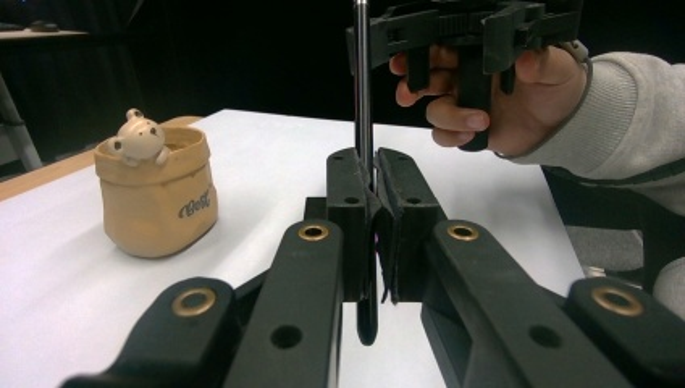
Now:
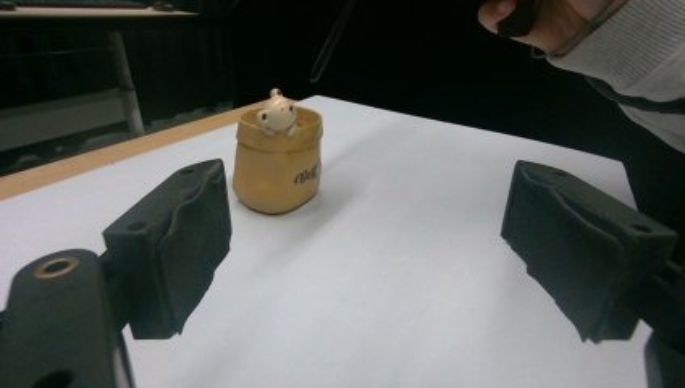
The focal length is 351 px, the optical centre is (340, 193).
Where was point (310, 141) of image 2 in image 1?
[193, 165]
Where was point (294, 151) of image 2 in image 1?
[171, 180]
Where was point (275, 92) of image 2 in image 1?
[132, 114]
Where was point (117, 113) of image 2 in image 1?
[7, 153]
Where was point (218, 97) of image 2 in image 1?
hidden
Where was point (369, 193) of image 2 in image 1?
[277, 212]
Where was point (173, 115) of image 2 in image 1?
[82, 146]
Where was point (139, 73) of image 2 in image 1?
[31, 104]
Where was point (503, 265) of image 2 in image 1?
hidden
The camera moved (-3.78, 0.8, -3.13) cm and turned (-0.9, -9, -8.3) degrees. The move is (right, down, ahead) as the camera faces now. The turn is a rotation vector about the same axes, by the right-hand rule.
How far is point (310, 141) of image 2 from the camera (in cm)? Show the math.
Match in image 1: (193, 165)
Lens distortion: small
Without the rotation = (193, 165) rotated by (0.9, 9, 8.3) degrees = (259, 145)
Parallax in x = 259 - 310 = -51 px
Pixels from centre = 259 - 340 = -81 px
Depth = (focal length · move right - pixels from centre · move ahead) / parallax = (351 · (-3.78) - (-81) · (-3.13)) / (-51) = (-1326.78 - 253.53) / (-51) = -1580.31 / (-51) = 31.0 cm
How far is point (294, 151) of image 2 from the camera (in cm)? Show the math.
Match in image 1: (171, 180)
Lens distortion: small
Without the rotation = (171, 180) rotated by (0.9, 9, 8.3) degrees = (238, 156)
Parallax in x = 238 - 294 = -56 px
Pixels from centre = 238 - 340 = -102 px
Depth = (focal length · move right - pixels from centre · move ahead) / parallax = (351 · (-3.78) - (-102) · (-3.13)) / (-56) = (-1326.78 - 319.26) / (-56) = -1646.04 / (-56) = 29.4 cm
